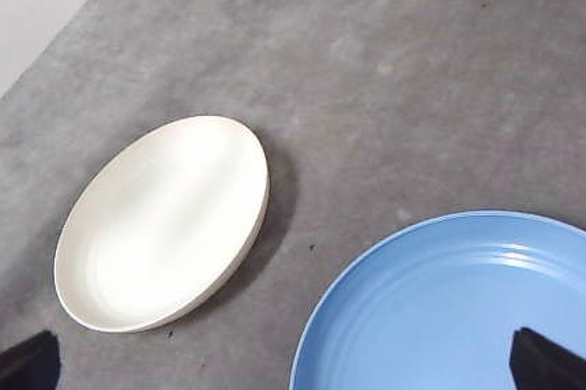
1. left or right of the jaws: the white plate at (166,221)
Left, as far as I can tell.
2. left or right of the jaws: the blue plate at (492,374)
Right, as far as I can tell.
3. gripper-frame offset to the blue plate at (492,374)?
Go 11cm right, 13cm down and 17cm forward.
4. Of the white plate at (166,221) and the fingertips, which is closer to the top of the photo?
The white plate at (166,221) is closer to the top edge than the fingertips.
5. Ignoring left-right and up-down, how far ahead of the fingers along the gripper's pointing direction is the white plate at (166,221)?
Looks like 37cm.
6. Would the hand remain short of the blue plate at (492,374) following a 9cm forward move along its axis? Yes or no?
Yes
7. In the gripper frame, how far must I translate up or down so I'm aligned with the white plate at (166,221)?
You'd move 13cm down.
